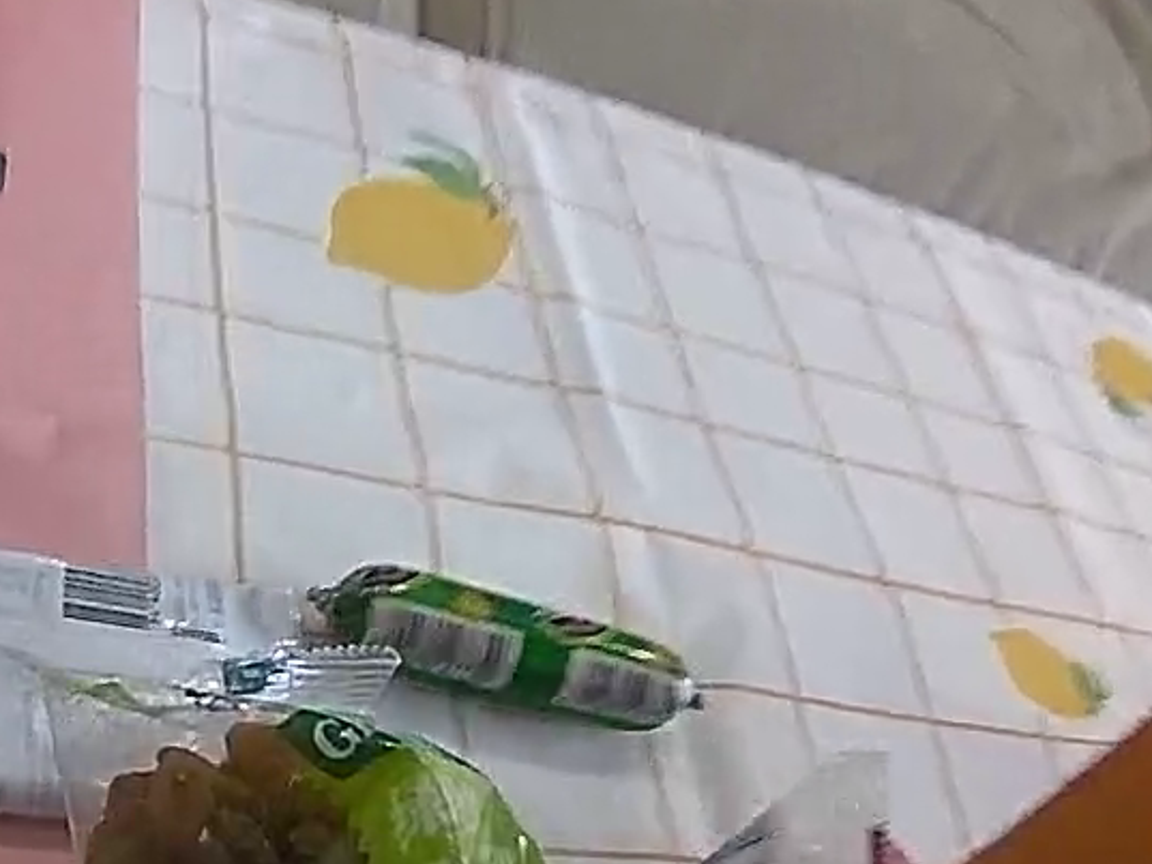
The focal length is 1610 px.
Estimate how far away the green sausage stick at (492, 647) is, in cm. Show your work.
Real size ≈ 8.9 cm
Endpoints: (308, 594), (689, 705)
Size in pixels = sqrt((689 - 308)^2 + (705 - 594)^2) = 397 px
Depth = focal length * real size / size in pixels = 1610 * 8.9 / 397 = 36.1 cm
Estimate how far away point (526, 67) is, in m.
0.57
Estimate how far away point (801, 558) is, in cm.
43.5
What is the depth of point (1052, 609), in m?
0.48
